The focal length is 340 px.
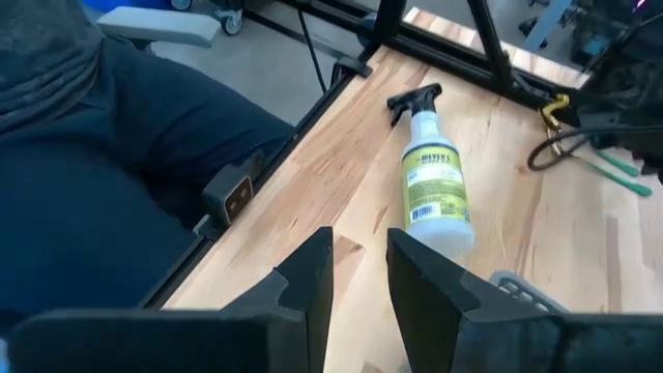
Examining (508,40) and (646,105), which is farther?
(508,40)

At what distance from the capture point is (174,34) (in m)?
0.675

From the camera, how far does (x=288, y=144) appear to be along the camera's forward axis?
0.436 meters

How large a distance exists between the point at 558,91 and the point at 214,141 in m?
0.579

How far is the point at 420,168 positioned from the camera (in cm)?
36.7

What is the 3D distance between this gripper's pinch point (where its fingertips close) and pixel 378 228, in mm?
279

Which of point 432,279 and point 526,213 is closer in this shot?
point 432,279

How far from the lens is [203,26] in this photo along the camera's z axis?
69.4 centimetres

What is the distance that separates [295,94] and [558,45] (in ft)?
6.055

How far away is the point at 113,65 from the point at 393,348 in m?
0.584

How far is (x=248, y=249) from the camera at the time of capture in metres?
0.346

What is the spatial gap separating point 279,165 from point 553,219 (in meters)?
0.354

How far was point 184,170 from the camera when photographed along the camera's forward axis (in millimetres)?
568

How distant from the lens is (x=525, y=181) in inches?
18.02

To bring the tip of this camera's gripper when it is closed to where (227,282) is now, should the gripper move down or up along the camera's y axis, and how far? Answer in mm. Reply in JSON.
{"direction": "down", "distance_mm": 75}

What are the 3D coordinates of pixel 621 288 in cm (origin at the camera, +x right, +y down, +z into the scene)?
(33.2, 11.8, 38.2)

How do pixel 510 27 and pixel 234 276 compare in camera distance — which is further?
pixel 510 27

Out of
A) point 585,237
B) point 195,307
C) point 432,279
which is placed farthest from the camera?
point 585,237

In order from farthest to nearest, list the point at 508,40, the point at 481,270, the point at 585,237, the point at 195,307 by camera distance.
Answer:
the point at 508,40 → the point at 585,237 → the point at 481,270 → the point at 195,307

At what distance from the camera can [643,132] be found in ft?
1.161

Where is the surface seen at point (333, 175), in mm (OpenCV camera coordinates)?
(3, -12, 418)

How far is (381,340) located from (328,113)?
30.2 cm

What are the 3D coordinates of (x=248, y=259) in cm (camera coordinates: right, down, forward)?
(-8.3, 7.5, 34.0)

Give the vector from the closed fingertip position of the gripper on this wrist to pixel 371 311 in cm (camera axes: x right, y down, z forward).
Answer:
(2.9, 10.4, 21.8)

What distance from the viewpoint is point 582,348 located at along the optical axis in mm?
35

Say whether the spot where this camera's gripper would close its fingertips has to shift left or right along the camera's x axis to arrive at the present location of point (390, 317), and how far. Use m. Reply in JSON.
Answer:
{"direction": "right", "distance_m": 0.047}

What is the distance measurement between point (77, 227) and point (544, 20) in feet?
7.397
